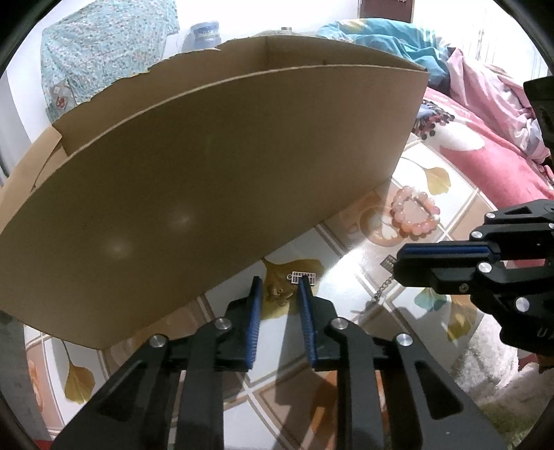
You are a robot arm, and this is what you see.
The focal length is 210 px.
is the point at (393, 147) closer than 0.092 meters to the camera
no
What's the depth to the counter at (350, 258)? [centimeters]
It's roughly 13.8 centimeters from the lens.
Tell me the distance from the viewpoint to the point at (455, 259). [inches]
Depth: 2.8 inches.
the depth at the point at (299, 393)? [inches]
Around 3.6 inches.
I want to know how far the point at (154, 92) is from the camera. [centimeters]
It's roughly 17.2 centimeters from the lens.
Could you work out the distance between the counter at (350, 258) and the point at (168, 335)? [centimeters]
Estimated: 13.0 centimeters.
